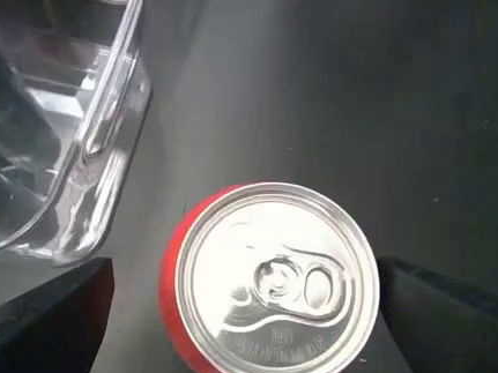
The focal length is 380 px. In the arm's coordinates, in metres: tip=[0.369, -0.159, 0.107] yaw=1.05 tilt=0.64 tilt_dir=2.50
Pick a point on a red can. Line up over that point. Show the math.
Red can: at (269, 292)
Going straight down, the gripper lands at: (246, 276)
Offset right in the picture ≈ 0.004 m
Offset up in the picture ≈ -0.006 m
Picture right, in the arm's axes = (cos(yaw), sin(yaw)) = (cos(1.05), sin(1.05)) = (0.498, 0.867)
Picture up, in the arm's axes = (-sin(yaw), cos(yaw)) = (-0.867, 0.498)
Move = offset right * picture right + offset up * picture up = 0.004 * (0.498, 0.867) + (-0.006) * (-0.867, 0.498) = (0.007, 0.000) m
Target = tip + move = (0.369, -0.159) + (0.007, 0.000) = (0.376, -0.159) m
Length of the move = sqrt(0.007^2 + 0.000^2) = 0.007 m
Lined up to begin with (within 0.02 m)? 0.007 < 0.02, so yes
